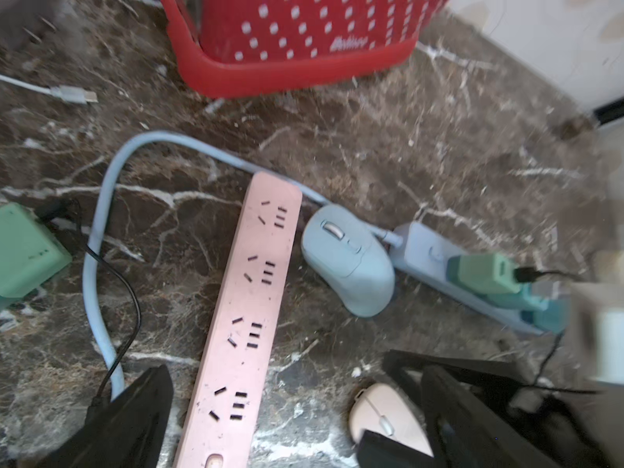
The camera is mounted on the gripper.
the spot at pixel (120, 22) vs the spot at pixel (121, 302) farther	spot at pixel (120, 22)
camera range to the spot at pixel (490, 172) (centimetres)	39.9
depth at the spot at pixel (17, 75) (centimetres)	16.4
measured depth of the spot at pixel (88, 128) (centimetres)	17.9
the spot at pixel (59, 132) camera distance (centimetres)	17.0
